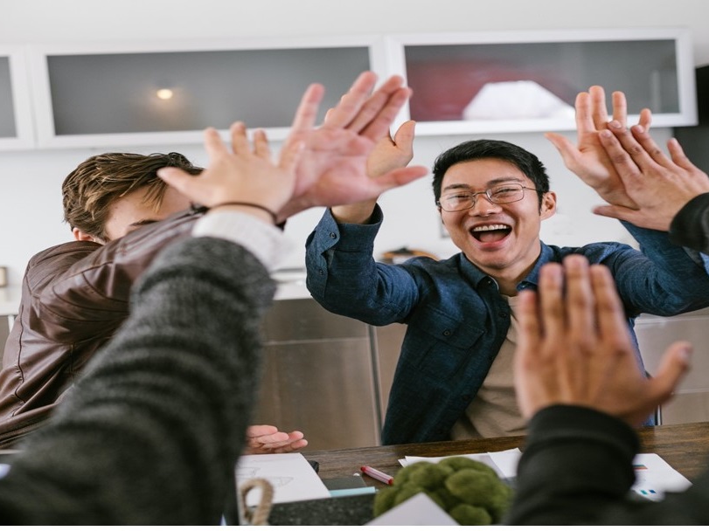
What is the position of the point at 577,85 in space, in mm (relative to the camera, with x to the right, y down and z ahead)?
(1003, -812, 4083)

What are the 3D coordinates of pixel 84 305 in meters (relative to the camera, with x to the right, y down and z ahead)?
(-0.42, 0.06, 1.46)

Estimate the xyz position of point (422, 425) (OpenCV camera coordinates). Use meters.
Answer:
(0.15, 0.36, 2.06)

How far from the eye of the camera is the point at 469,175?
225 centimetres

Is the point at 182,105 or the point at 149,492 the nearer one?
the point at 149,492

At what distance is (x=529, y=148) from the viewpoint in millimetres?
4449

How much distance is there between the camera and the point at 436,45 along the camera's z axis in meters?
3.98

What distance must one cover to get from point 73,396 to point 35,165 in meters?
3.72

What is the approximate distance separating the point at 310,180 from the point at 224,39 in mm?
2900

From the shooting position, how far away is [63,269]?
1.61m

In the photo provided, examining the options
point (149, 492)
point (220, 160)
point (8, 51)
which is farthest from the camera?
point (8, 51)

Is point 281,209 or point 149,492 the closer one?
point 149,492

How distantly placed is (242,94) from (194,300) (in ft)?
10.6

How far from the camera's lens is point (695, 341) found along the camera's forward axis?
3.95 metres

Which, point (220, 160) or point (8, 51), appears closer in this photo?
point (220, 160)

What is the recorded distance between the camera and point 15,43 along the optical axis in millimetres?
4231

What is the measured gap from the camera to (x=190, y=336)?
31.6 inches

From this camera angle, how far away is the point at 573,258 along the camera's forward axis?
0.85 metres

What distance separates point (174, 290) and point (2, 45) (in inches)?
133

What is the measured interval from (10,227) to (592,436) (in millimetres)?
3992

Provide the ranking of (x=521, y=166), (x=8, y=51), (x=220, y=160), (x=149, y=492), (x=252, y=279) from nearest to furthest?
(x=149, y=492), (x=252, y=279), (x=220, y=160), (x=521, y=166), (x=8, y=51)

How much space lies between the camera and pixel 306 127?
115 centimetres

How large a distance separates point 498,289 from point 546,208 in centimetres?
29
